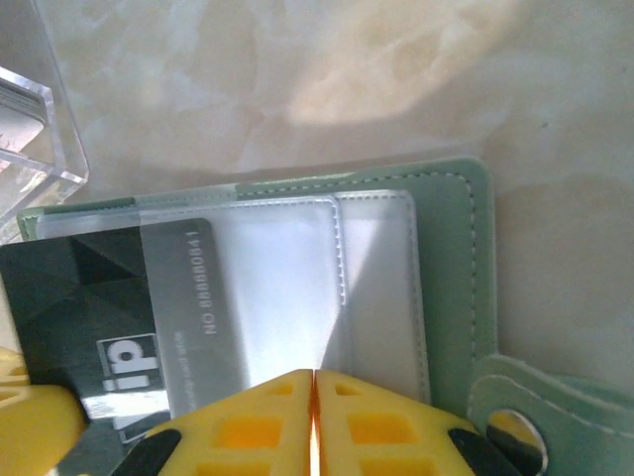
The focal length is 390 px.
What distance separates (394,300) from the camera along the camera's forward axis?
0.080 meters

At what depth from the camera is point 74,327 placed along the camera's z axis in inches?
3.96

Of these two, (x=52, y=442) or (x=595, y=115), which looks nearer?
(x=595, y=115)

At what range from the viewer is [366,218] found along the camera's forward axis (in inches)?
3.19

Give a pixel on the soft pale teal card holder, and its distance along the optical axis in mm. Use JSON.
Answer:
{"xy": [457, 257], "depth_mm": 75}

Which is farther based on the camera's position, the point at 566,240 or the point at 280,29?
the point at 280,29

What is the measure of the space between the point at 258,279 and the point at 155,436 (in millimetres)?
40

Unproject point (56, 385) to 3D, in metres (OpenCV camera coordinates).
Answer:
(-0.070, 0.038, 0.103)

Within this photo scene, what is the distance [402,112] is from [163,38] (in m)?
0.073

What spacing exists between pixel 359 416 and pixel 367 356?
18mm

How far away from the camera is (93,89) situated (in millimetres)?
126

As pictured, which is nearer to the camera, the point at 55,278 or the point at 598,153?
the point at 598,153

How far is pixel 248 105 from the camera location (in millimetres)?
96

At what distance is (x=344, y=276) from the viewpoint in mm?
85

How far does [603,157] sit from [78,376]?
12.7cm

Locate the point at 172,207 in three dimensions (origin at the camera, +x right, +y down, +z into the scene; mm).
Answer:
(-37, -9, 100)

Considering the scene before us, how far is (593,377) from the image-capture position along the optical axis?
68mm

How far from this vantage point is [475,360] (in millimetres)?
75

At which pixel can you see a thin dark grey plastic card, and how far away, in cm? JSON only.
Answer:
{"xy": [88, 297], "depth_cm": 9.9}
